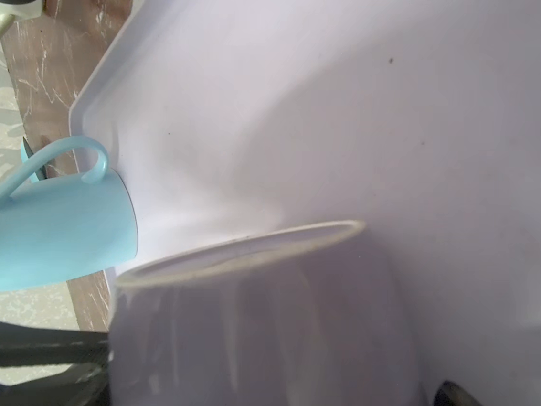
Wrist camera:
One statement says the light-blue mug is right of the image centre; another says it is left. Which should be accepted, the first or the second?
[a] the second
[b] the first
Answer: a
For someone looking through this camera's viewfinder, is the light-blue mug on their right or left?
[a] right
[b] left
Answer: b
